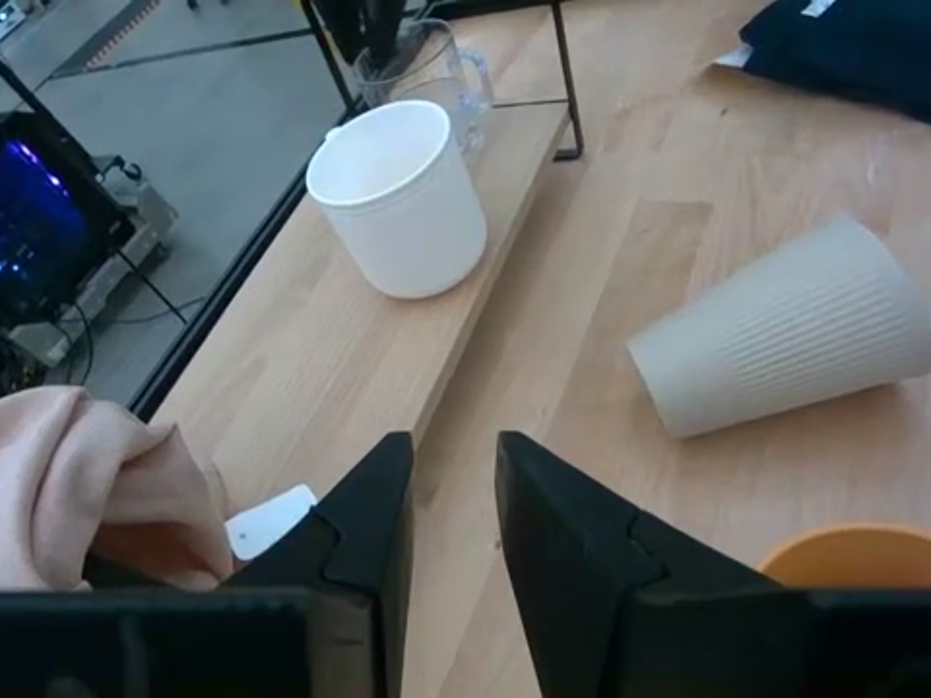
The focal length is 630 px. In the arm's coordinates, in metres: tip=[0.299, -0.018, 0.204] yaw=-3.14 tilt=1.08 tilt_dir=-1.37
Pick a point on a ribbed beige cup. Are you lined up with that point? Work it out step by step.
Ribbed beige cup: at (809, 330)
Spot straight below the gripper: below the image
Offset right in the image ≈ 0.118 m
Offset up in the image ≈ 0.122 m
Image right, in the arm's axes = (cos(yaw), sin(yaw)) = (cos(-3.14), sin(-3.14)) = (-1.000, -0.002)
Image up, in the arm's axes = (-sin(yaw), cos(yaw)) = (0.002, -1.000)
Move = offset right · image right + offset up · image up = 0.118 · (-1.000, -0.002) + 0.122 · (0.002, -1.000) = (-0.118, -0.122) m
Target = tip + move = (0.299, -0.018) + (-0.118, -0.122) = (0.181, -0.140) m
Length of the move = √((-0.118)² + (-0.122)²) = 0.170 m
Lined up (within 0.02 m)? 0.170 ≥ 0.02, so no
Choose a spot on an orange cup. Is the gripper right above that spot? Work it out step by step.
Orange cup: at (856, 555)
Spot straight below the gripper: below the image
Offset right in the image ≈ 0.088 m
Offset up in the image ≈ 0.017 m
Image right, in the arm's axes = (cos(yaw), sin(yaw)) = (cos(-3.14), sin(-3.14)) = (-1.000, -0.002)
Image up, in the arm's axes = (-sin(yaw), cos(yaw)) = (0.002, -1.000)
Move = offset right · image right + offset up · image up = 0.088 · (-1.000, -0.002) + 0.017 · (0.002, -1.000) = (-0.088, -0.017) m
Target = tip + move = (0.299, -0.018) + (-0.088, -0.017) = (0.211, -0.035) m
Length of the move = √((-0.088)² + (-0.017)²) = 0.090 m
Lined up (within 0.02 m)? 0.090 ≥ 0.02, so no
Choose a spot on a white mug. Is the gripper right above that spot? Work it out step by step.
White mug: at (390, 190)
Spot straight below the gripper: below the image
Offset right in the image ≈ -0.047 m
Offset up in the image ≈ 0.212 m
Image right, in the arm's axes = (cos(yaw), sin(yaw)) = (cos(-3.14), sin(-3.14)) = (-1.000, -0.002)
Image up, in the arm's axes = (-sin(yaw), cos(yaw)) = (0.002, -1.000)
Move = offset right · image right + offset up · image up = -0.047 · (-1.000, -0.002) + 0.212 · (0.002, -1.000) = (0.047, -0.212) m
Target = tip + move = (0.299, -0.018) + (0.047, -0.212) = (0.346, -0.230) m
Length of the move = √(0.047² + (-0.212)²) = 0.217 m
Lined up (within 0.02 m)? 0.217 ≥ 0.02, so no
